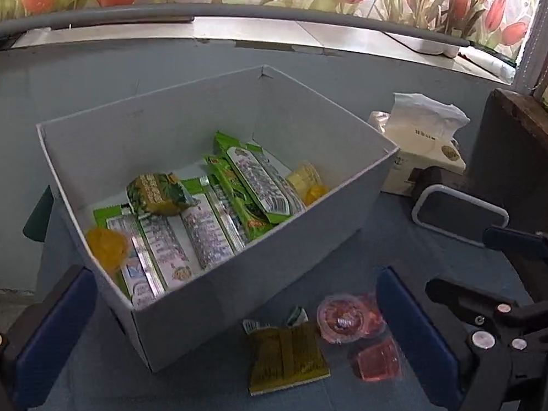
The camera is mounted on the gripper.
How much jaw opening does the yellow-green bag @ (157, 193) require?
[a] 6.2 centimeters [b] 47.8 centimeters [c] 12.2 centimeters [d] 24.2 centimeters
a
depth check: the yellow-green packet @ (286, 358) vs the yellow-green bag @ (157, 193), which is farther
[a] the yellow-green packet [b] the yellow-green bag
b
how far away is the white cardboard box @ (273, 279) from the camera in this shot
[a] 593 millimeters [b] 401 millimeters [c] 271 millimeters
c
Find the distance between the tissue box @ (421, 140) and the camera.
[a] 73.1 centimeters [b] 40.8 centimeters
b
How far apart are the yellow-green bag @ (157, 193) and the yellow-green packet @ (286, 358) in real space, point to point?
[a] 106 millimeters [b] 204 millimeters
b
